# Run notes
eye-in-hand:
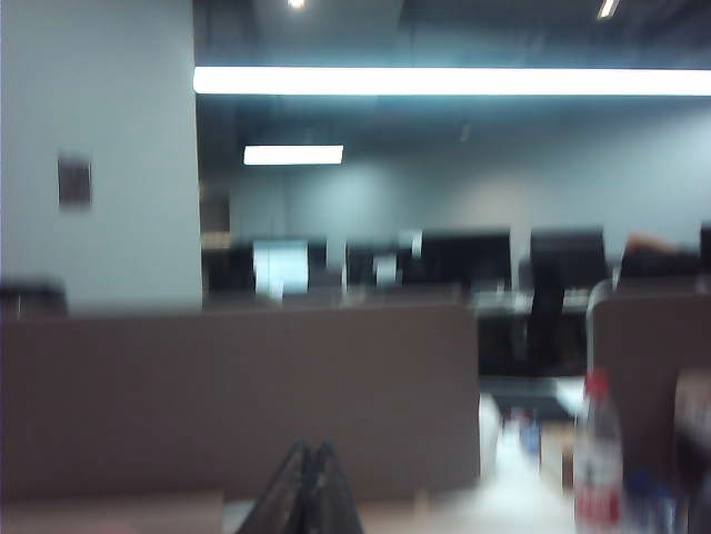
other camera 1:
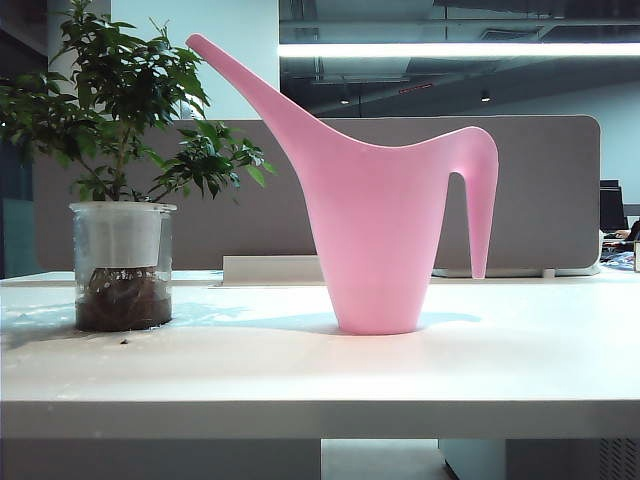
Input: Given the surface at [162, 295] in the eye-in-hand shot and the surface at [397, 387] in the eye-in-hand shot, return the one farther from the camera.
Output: The surface at [162, 295] in the eye-in-hand shot
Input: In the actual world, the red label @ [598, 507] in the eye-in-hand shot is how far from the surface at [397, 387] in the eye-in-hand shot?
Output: Around 1 ft
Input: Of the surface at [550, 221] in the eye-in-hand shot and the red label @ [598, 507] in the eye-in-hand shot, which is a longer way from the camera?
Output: The surface at [550, 221] in the eye-in-hand shot
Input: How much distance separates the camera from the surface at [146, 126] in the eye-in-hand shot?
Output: Around 7 ft
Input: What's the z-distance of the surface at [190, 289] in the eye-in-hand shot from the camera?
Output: Around 7 ft
